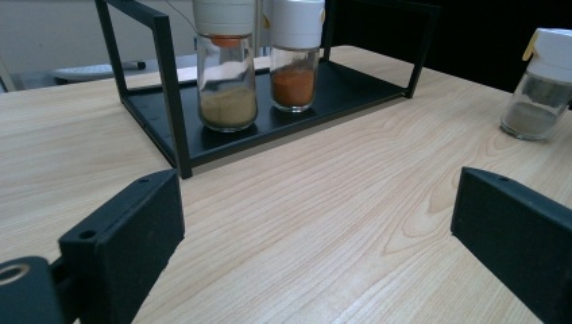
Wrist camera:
<question>Can you tell how far the spot at (507, 259) is from the camera? Measure in cm. Number only.</question>
<answer>8</answer>
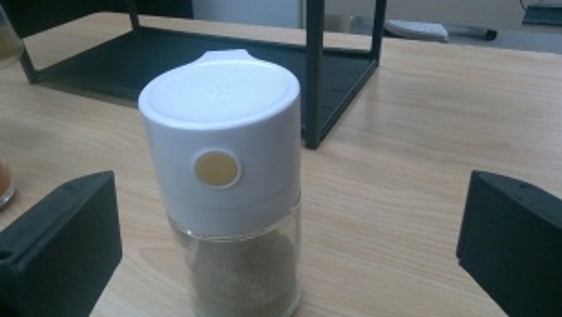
<question>Can you tell how far the spot at (283, 203) is from the camera? Measure in cm. Number only.</question>
<answer>17</answer>
